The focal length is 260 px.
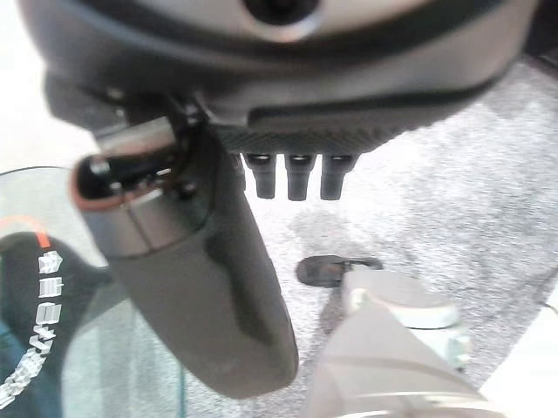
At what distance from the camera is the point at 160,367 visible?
23.61 inches

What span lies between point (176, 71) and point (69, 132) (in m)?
0.961

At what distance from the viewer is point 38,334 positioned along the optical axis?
0.300m

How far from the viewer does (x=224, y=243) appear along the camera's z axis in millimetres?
64

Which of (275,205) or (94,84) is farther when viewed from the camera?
(275,205)

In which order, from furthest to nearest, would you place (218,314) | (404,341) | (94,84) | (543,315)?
(543,315)
(404,341)
(218,314)
(94,84)

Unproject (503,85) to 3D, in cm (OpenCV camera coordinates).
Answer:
(50.7, -29.7, 59.3)

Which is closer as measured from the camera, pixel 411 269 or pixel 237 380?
pixel 237 380

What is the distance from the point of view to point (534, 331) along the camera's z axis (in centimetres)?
53.0

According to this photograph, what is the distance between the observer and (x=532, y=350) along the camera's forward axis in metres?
0.526

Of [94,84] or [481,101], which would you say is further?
[481,101]

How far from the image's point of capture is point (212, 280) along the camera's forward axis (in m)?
0.066

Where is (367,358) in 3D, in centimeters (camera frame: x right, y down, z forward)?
(5.4, 8.7, 16.2)

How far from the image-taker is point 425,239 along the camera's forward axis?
22.59 inches

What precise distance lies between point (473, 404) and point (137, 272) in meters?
0.147

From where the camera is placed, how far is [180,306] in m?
0.067

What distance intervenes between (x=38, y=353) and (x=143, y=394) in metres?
0.388

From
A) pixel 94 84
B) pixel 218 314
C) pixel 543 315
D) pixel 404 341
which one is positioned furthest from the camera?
pixel 543 315

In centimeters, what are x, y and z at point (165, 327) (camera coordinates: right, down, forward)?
(-3.1, 3.0, 7.1)

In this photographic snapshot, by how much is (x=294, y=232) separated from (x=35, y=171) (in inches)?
17.75

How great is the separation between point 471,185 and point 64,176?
732mm

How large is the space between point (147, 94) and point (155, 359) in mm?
703

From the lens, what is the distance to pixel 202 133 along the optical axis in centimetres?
5.8
